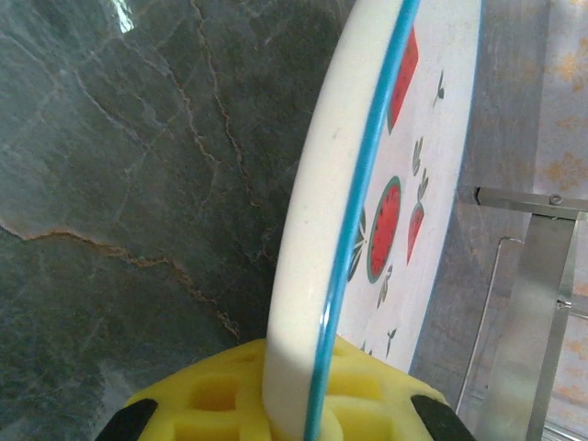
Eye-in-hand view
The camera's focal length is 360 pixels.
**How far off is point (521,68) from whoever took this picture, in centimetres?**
36.0 cm.

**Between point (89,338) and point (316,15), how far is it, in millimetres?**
123 mm.

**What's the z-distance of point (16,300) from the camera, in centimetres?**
7.4 cm.

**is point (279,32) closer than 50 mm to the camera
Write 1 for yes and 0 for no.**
0

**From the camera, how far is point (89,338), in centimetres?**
8.6 cm.

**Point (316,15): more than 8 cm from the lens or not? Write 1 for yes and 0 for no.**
1

